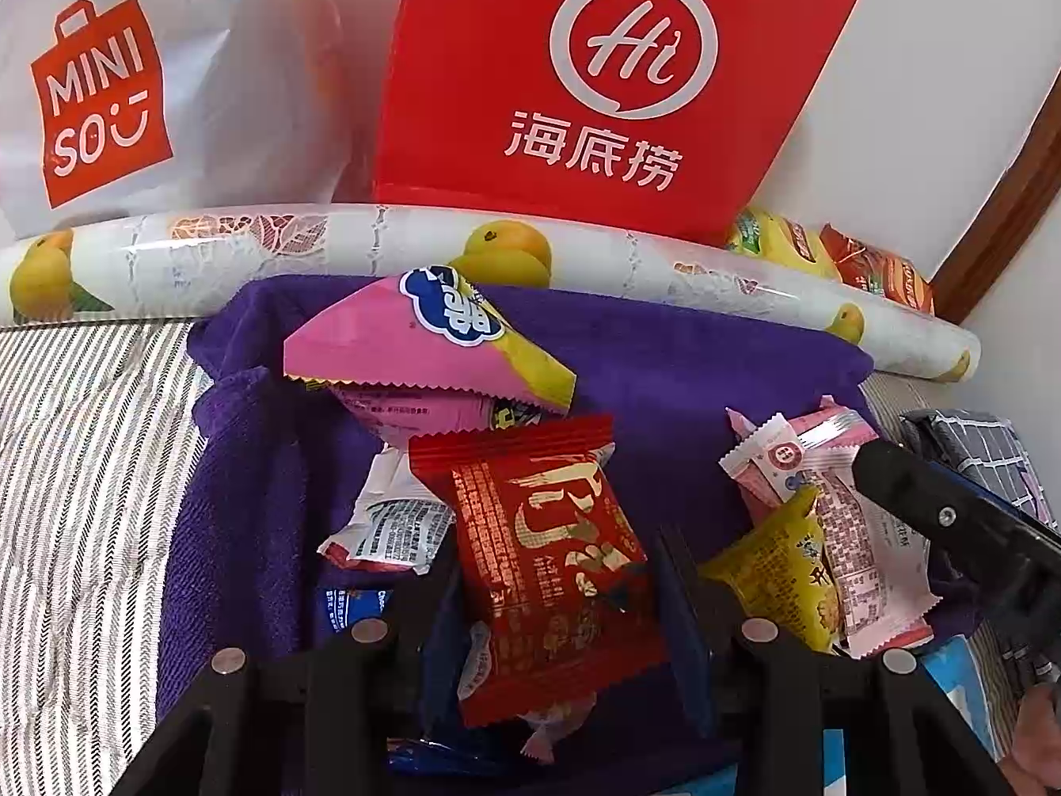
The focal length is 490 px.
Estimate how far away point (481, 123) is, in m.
0.210
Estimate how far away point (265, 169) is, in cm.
18.4
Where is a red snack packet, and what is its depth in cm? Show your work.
Position in the image: (551, 551)
Edges: (463, 578), (637, 541)
Size in pixels = sqrt((637 - 463)**2 + (578 - 541)**2) = 178 px
True size ~ 3.9 cm
Depth = focal length * true size / size in pixels = 490 * 3.9 / 178 = 10.7 cm
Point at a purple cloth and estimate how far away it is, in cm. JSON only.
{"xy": [283, 466], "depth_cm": 14.1}
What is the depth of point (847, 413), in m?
0.206
